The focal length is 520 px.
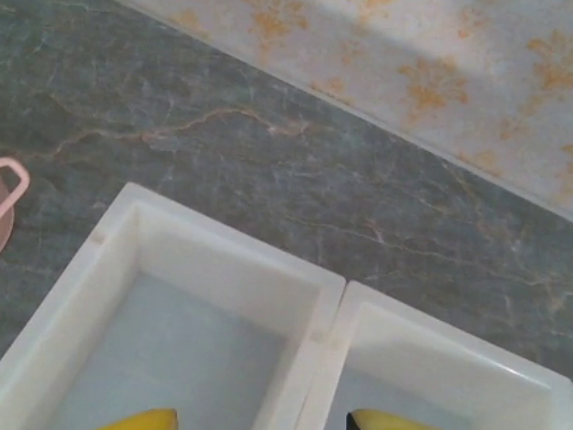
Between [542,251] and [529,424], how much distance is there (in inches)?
7.41

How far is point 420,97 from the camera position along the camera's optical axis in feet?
1.411

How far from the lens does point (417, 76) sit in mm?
417

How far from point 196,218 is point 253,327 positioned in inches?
3.47

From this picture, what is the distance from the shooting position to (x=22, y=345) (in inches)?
8.03

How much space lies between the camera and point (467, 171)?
0.427 metres

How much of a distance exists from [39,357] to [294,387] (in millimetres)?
109

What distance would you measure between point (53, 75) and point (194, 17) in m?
0.135

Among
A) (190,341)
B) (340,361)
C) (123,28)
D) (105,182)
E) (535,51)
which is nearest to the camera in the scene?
(340,361)

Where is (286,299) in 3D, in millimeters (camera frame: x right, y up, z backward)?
(0, -45, -270)

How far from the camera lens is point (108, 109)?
378mm

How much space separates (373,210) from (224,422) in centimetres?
18.6

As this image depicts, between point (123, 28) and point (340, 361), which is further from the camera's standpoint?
point (123, 28)

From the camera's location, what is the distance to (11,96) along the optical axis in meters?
0.365

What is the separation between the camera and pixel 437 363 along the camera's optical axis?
10.44 inches

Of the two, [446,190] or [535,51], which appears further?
[446,190]

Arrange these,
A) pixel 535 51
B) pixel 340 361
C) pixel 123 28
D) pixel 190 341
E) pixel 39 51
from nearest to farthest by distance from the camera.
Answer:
pixel 340 361 → pixel 190 341 → pixel 535 51 → pixel 39 51 → pixel 123 28

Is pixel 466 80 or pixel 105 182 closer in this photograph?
pixel 105 182

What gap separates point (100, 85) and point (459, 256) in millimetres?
295

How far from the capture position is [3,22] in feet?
1.316

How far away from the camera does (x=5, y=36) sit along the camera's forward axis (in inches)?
15.52

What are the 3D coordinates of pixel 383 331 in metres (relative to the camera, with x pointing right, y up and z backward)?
(0.049, -0.059, -0.259)

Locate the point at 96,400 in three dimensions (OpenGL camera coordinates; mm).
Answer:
(-102, -100, -267)
